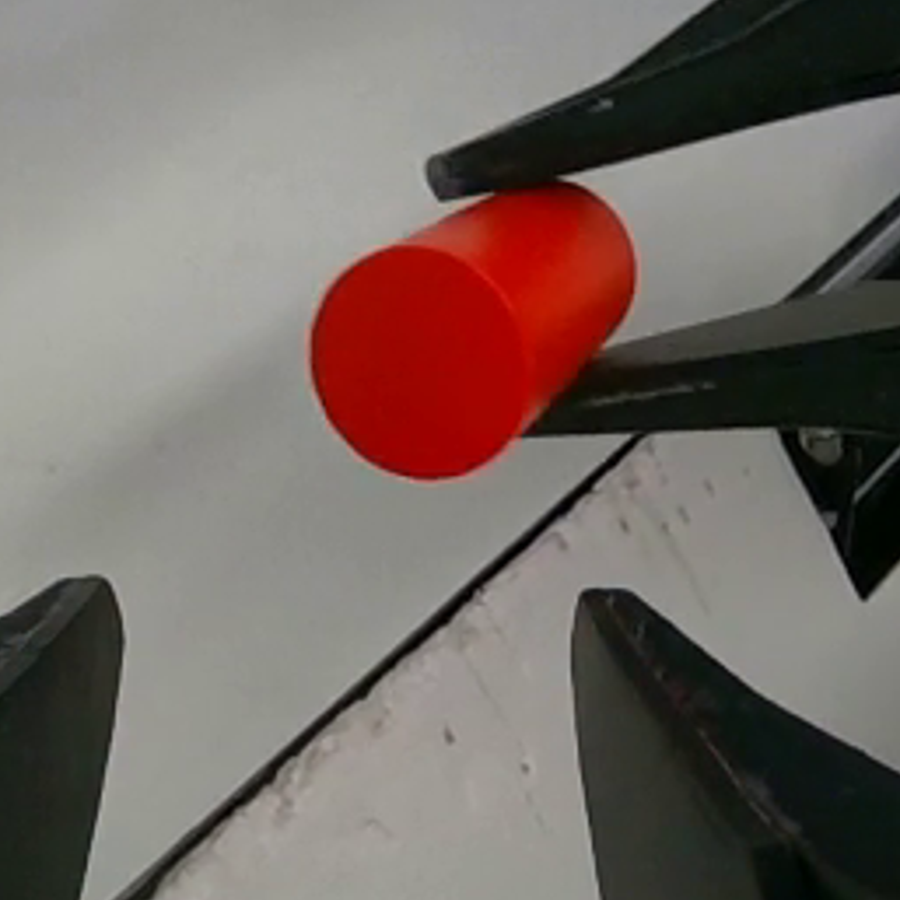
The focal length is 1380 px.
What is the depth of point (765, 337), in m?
0.164
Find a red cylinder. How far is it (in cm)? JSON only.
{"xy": [446, 337], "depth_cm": 13.4}
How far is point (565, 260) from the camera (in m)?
0.149
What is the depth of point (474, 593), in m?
0.502
